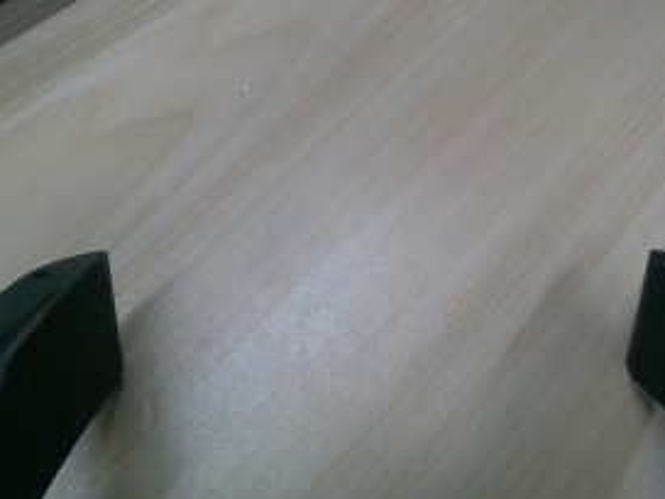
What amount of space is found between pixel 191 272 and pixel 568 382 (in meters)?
0.081

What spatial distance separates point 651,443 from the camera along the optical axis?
100 mm

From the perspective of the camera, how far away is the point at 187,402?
105 millimetres

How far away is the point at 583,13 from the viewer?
0.514 ft

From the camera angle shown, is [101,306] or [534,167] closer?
[101,306]

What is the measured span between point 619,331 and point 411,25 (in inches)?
3.93

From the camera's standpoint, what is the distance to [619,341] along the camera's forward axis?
0.360 feet

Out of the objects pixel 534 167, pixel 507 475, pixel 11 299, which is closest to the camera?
pixel 11 299

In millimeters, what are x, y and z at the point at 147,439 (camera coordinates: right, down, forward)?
(-35, 36, 100)

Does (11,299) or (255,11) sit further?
(255,11)

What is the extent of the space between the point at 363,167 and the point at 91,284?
2.87 inches

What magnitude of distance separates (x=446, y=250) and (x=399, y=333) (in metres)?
0.022

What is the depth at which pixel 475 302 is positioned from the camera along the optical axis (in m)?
0.114

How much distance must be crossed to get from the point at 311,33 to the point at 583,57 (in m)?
0.077

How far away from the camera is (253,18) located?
0.508 ft

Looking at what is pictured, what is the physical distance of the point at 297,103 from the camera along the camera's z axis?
0.140 m

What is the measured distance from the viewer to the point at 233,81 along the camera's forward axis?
0.144 metres

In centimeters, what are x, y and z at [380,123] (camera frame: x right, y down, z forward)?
(1.2, -3.3, 13.7)

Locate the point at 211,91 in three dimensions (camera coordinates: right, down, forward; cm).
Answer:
(-3.3, -4.3, 14.2)

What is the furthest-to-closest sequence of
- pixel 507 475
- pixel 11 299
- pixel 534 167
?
pixel 534 167, pixel 507 475, pixel 11 299

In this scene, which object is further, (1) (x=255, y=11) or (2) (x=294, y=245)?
(1) (x=255, y=11)

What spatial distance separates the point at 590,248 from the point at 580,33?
7.2 centimetres

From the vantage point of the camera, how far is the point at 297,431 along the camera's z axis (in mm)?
102
